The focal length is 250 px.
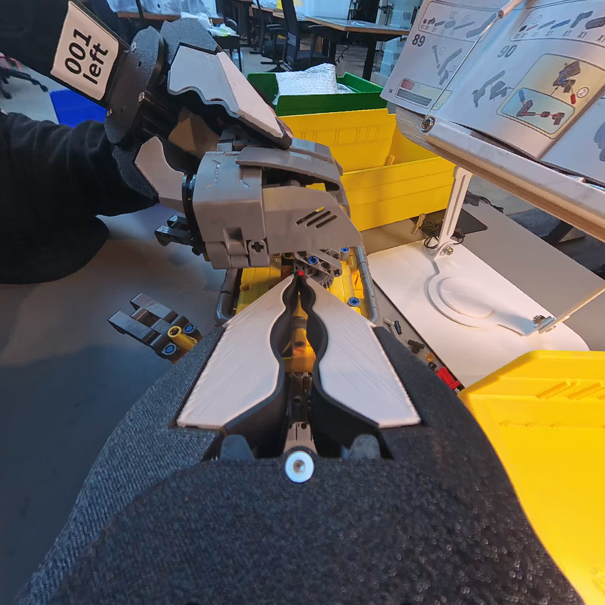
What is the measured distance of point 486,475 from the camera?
54 mm

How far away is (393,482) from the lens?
0.162 feet

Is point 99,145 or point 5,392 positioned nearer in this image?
point 5,392

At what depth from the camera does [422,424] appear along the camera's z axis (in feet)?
0.209

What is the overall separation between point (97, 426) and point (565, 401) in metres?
0.356

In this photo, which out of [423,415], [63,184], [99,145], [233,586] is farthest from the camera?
[63,184]

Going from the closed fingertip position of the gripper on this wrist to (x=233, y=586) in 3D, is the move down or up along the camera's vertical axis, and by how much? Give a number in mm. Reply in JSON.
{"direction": "down", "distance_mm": 57}

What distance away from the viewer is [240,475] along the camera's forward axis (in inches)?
1.97

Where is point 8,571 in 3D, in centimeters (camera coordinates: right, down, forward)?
(-17.5, 15.9, 15.0)

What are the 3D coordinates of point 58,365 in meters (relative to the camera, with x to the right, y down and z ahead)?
(-0.223, 0.057, 0.232)

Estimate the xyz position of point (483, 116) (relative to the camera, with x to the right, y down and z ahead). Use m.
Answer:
(0.132, -0.137, 0.186)

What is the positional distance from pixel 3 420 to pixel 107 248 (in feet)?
0.702

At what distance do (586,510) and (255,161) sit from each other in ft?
1.037

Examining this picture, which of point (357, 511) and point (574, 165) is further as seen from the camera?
point (574, 165)

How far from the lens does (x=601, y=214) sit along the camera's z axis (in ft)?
0.464

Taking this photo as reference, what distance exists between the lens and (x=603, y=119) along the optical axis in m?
0.146

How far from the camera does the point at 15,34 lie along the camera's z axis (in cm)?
13.2

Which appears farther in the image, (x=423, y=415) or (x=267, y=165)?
(x=267, y=165)

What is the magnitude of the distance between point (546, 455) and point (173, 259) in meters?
0.425

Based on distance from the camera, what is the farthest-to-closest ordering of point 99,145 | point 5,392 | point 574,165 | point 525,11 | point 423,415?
point 99,145 → point 5,392 → point 525,11 → point 574,165 → point 423,415

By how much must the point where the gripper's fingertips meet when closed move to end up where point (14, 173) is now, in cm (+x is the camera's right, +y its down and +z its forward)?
(-29.2, -11.6, 10.5)

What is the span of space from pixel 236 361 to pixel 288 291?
49mm

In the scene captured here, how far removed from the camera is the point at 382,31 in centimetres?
236.3

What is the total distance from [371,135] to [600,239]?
445 millimetres

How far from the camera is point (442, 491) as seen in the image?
0.158ft

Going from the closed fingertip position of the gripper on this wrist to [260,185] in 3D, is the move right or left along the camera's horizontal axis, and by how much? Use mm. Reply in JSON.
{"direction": "left", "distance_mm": 18}

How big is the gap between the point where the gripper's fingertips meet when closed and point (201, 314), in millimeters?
170
